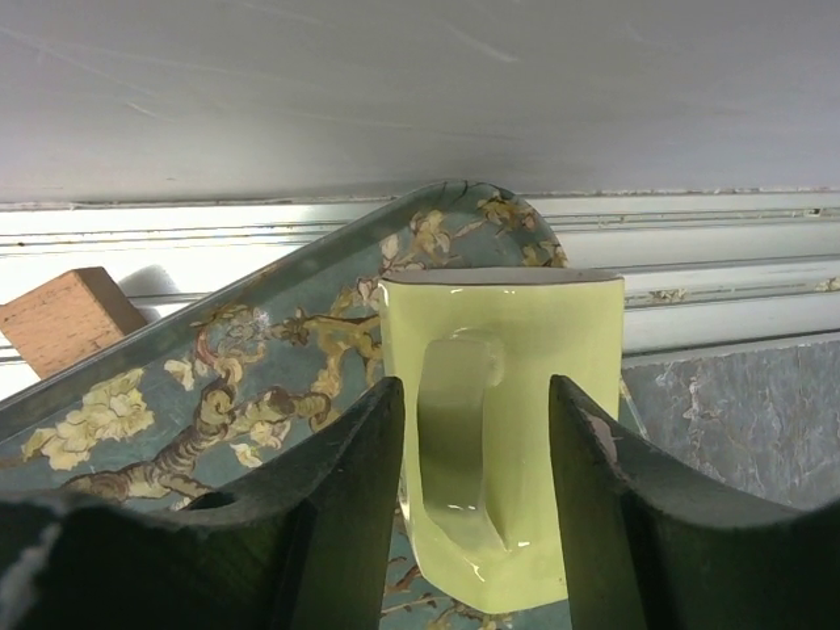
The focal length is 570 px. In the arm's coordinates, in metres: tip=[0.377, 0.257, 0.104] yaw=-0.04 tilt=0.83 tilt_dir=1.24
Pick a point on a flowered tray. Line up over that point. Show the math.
Flowered tray: pixel (269, 348)
Spot straight below the gripper: (473, 387)
Error right in the image ≈ -0.054 m
Error up in the image ≈ 0.000 m
Image right, in the arm's axes = (cos(yaw), sin(yaw)) = (cos(-0.04), sin(-0.04)) = (0.999, -0.040)
Image up, in the arm's axes = (-sin(yaw), cos(yaw)) = (0.040, 0.999)
Move = error right · image right + error up · image up = -0.054 · (0.999, -0.040) + 0.000 · (0.040, 0.999) = (-0.054, 0.002) m
Target = tip + move = (0.377, 0.257) + (-0.054, 0.002) = (0.323, 0.259) m
Length of the move = √((-0.054)² + 0.002²) = 0.054 m
Lined up before moving (within 0.02 m)? 0.054 ≥ 0.02, so no
